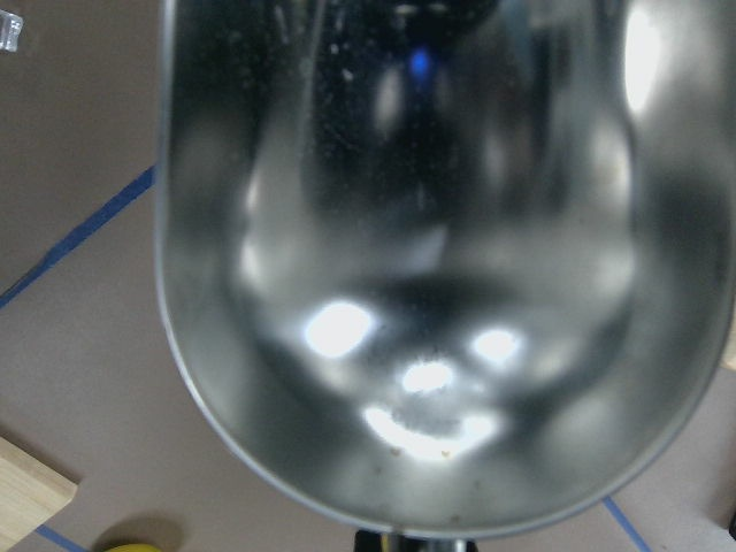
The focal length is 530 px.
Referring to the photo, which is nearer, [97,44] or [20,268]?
[97,44]

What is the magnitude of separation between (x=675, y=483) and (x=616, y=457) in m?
0.52

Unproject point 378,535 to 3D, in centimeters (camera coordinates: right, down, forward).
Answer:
(0.2, 6.7, 13.6)

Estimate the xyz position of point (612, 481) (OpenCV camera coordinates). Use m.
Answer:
(0.071, 0.060, 0.155)

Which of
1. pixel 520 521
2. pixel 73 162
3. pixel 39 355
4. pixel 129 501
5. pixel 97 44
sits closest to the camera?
pixel 520 521

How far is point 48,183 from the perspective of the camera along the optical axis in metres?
0.34

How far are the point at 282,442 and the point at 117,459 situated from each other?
346 mm

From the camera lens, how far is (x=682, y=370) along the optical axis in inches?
6.82

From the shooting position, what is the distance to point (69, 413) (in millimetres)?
410

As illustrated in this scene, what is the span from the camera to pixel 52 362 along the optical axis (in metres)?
0.39

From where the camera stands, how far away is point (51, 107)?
32.0 cm

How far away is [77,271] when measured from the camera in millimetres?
365

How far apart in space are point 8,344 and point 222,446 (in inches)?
7.03

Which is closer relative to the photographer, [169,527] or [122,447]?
[122,447]

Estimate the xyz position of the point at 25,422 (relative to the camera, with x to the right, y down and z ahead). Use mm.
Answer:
(-264, 114, 407)

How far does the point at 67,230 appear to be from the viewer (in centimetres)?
35.2

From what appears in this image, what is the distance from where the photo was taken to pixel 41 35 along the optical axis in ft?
1.00

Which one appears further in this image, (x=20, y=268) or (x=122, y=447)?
(x=122, y=447)

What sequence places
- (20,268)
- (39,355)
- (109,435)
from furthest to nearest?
(109,435) → (39,355) → (20,268)

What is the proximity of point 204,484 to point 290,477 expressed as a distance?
0.36m

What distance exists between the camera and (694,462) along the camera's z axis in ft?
1.87

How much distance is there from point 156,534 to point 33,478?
0.12 metres

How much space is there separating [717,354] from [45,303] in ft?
1.29
